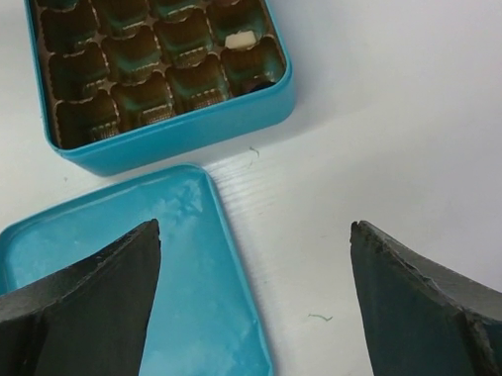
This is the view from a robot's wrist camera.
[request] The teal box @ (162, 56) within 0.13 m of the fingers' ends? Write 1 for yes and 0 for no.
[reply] 0
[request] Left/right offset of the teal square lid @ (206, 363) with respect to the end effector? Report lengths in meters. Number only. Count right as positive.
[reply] -0.035
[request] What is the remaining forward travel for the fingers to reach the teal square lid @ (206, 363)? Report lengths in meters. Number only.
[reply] 0.010
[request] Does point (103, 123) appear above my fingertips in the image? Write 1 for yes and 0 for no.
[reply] 1
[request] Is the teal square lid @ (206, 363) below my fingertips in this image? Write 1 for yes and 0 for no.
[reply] 1
